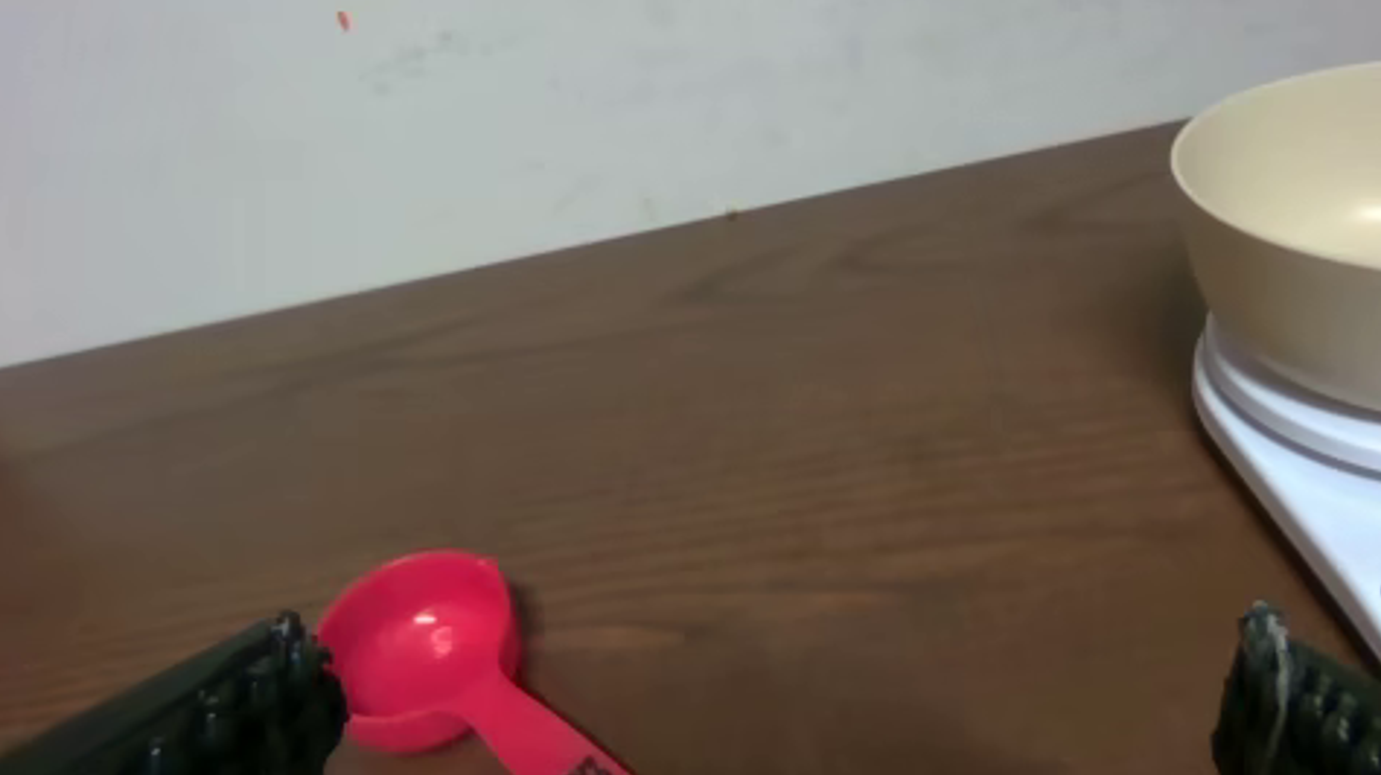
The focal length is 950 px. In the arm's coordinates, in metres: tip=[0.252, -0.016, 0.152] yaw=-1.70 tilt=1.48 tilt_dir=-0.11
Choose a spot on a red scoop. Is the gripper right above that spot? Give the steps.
Red scoop: at (418, 630)
Spot straight below the gripper: below the picture
Offset right in the picture ≈ -0.156 m
Offset up in the picture ≈ 0.162 m
Picture right, in the arm's axes = (cos(yaw), sin(yaw)) = (cos(-1.70), sin(-1.70)) = (-0.129, -0.992)
Picture up, in the arm's axes = (-sin(yaw), cos(yaw)) = (0.992, -0.129)
Move = offset right × picture right + offset up × picture up = -0.156 × (-0.129, -0.992) + 0.162 × (0.992, -0.129) = (0.181, 0.134) m
New position = tip + move = (0.252, -0.016) + (0.181, 0.134) = (0.433, 0.118) m
Length of the move = √(0.181² + 0.134²) = 0.225 m
Lined up (within 0.02 m)? 0.225 ≥ 0.02, so no
